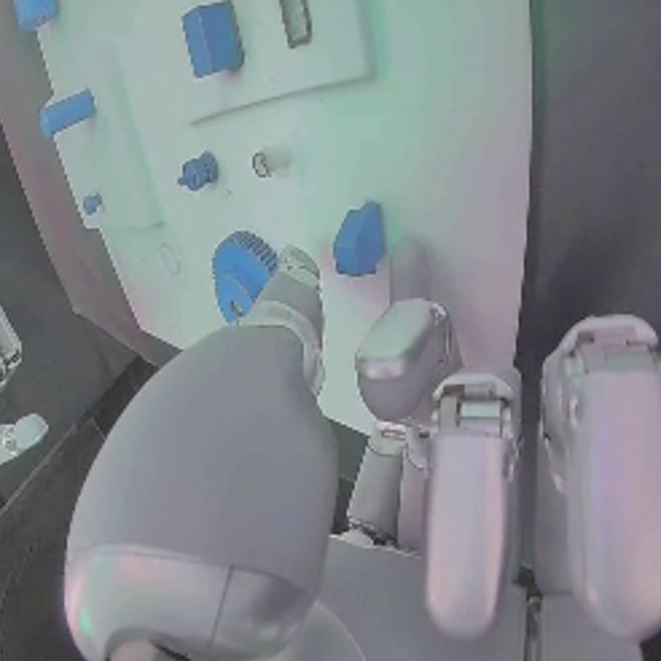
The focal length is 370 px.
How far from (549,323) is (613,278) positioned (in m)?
0.030

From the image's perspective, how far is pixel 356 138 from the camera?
0.440ft

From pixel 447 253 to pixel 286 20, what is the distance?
94 millimetres

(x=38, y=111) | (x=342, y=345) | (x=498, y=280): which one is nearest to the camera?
(x=498, y=280)

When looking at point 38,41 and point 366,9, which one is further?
point 38,41

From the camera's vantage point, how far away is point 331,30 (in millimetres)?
109

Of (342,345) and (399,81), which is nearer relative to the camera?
(399,81)

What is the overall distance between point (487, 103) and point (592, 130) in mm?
34

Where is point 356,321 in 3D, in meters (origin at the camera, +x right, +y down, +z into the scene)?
(0.013, -0.004, 0.189)

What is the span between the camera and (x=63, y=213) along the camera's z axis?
0.425 meters

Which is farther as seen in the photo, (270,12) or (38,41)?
(38,41)

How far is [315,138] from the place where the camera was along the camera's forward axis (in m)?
0.144

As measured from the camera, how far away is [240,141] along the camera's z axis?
169 mm

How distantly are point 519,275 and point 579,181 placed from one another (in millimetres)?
36

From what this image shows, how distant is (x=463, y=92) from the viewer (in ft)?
0.338

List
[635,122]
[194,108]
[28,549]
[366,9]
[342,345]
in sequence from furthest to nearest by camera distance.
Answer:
[28,549]
[342,345]
[194,108]
[366,9]
[635,122]

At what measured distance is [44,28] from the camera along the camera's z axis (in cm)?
22.6

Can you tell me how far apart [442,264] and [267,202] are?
0.092 meters

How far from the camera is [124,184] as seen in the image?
235mm

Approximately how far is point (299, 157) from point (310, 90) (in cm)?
2.7

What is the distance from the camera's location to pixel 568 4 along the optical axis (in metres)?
0.076

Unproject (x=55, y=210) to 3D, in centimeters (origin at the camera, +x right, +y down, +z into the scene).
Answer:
(-41.2, -14.4, 44.4)

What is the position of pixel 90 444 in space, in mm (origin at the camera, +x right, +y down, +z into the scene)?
(-805, 304, 1041)
